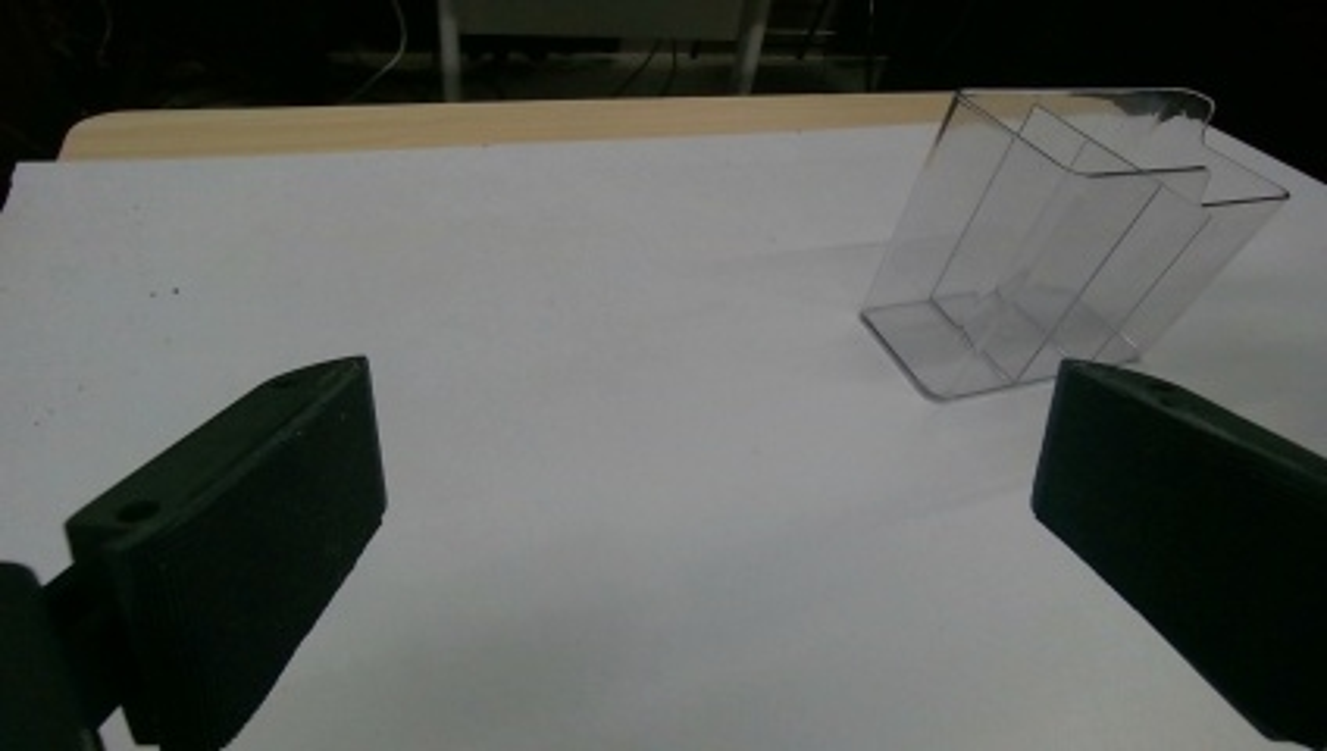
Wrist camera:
Need depth of the box from the camera.
228 millimeters from the camera.

Is the breadth of the box smaller than 80 millimeters? Return a boolean.
false

